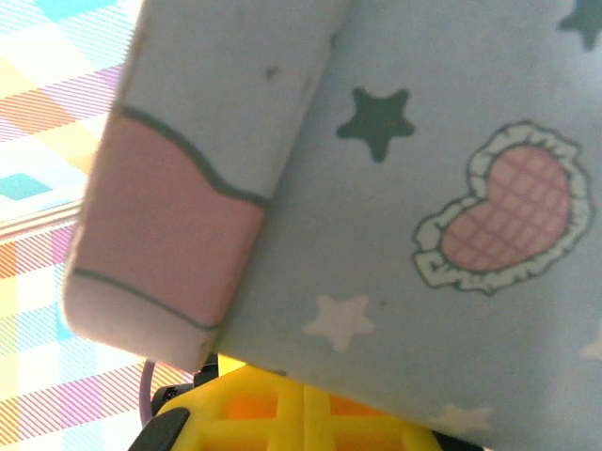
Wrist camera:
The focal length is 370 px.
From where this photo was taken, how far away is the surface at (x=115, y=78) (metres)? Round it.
0.57 metres
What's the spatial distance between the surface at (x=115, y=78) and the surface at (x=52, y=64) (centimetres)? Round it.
8 centimetres
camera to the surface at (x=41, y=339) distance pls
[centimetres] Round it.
80 centimetres
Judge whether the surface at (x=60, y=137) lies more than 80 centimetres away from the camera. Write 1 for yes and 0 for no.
0
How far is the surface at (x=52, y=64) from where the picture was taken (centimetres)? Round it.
52 centimetres
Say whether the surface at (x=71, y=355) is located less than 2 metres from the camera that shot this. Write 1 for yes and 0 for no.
1
